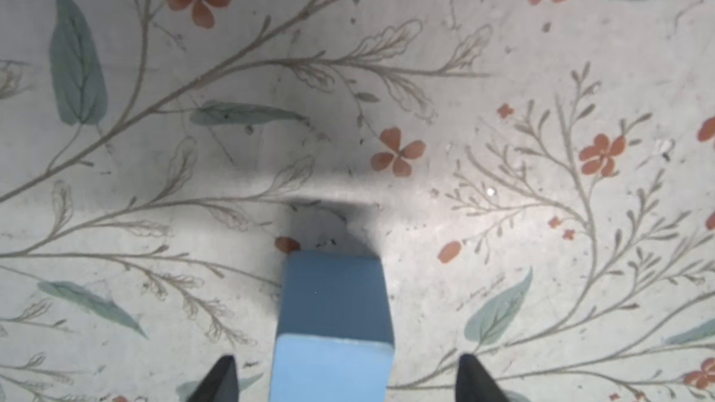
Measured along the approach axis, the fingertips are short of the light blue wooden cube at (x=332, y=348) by 0.7 centimetres.
